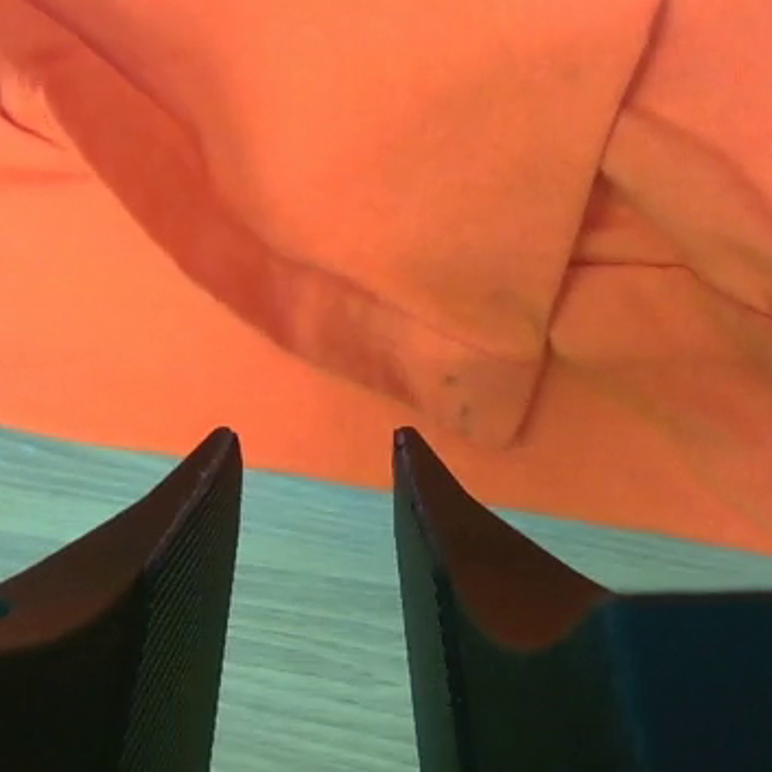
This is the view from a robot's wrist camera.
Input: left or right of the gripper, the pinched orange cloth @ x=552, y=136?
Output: For the pinched orange cloth @ x=552, y=136, it's right.
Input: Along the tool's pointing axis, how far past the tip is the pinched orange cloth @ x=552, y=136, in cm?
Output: Approximately 5.9 centimetres.
